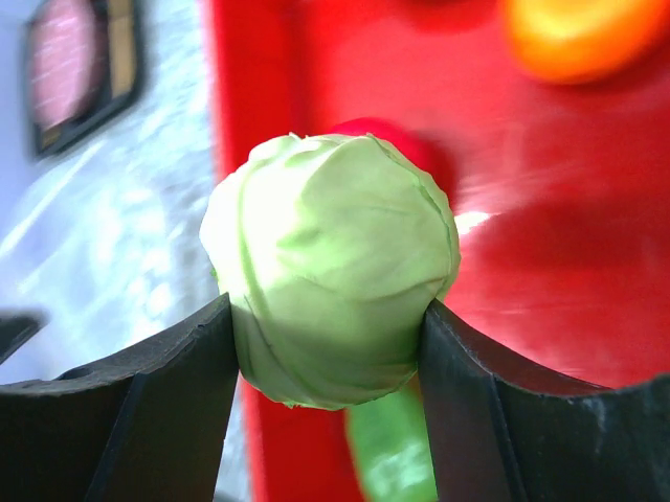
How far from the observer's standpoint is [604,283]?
0.22m

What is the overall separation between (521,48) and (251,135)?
19.4 centimetres

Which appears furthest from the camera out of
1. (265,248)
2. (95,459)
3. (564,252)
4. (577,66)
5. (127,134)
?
(127,134)

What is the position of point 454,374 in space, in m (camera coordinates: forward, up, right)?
(0.091, -0.028, 0.025)

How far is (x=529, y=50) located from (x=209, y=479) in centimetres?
23.2

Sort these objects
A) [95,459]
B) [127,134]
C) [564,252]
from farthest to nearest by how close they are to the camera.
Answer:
1. [127,134]
2. [564,252]
3. [95,459]

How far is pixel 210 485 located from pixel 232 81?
281mm

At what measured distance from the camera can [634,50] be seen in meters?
0.19

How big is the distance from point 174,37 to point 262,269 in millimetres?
476

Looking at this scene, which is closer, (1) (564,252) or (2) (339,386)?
(2) (339,386)

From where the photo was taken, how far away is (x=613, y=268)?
22.2 cm

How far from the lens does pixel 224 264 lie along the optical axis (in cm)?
12.5

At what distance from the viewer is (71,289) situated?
2.110 feet

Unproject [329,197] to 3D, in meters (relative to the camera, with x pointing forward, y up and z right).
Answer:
(0.116, 0.015, -0.004)

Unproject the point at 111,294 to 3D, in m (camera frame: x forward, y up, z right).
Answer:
(0.565, -0.063, -0.320)

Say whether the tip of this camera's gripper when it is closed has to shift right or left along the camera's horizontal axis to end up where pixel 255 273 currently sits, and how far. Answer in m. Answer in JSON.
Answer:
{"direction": "left", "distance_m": 0.020}

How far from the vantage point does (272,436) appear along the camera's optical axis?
0.28 meters

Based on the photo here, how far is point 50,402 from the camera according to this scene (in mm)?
51

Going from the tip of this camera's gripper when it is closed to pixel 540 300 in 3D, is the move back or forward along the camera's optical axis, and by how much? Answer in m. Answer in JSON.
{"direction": "forward", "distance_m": 0.094}

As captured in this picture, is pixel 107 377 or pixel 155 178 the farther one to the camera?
pixel 155 178

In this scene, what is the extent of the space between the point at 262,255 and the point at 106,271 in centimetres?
55.1

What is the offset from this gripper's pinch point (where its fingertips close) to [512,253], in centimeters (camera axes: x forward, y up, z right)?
(10.4, 1.6, 11.0)

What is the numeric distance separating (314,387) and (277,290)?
0.105 ft

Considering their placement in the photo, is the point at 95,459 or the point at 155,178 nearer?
the point at 95,459

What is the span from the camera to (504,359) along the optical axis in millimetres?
84

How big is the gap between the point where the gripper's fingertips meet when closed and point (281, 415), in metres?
0.18

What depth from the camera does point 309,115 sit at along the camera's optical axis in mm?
350
